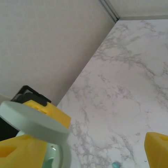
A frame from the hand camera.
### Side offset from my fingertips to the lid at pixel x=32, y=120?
3.7 cm to the left

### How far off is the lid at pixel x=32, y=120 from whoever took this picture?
7.7 cm

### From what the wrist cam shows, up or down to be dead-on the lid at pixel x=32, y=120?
Up

